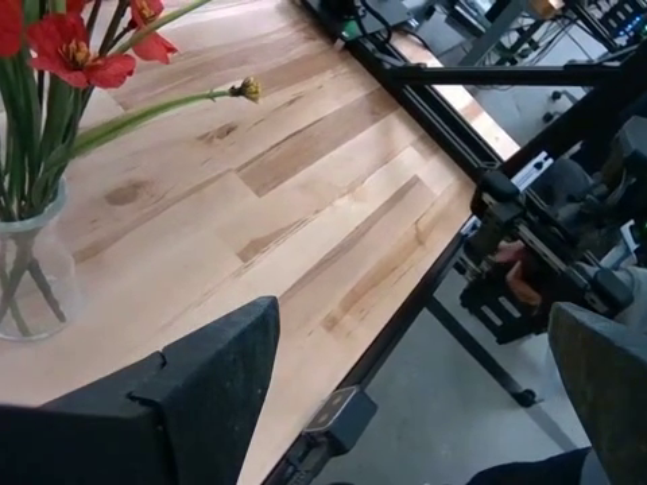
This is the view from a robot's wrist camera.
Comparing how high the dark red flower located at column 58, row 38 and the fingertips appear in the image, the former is higher.
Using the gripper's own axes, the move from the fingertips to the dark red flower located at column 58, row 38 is 11.5 centimeters left, 7.1 centimeters up and 5.9 centimeters forward.
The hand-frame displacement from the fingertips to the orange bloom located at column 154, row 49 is 10.0 centimeters left, 7.0 centimeters up and 9.1 centimeters forward.
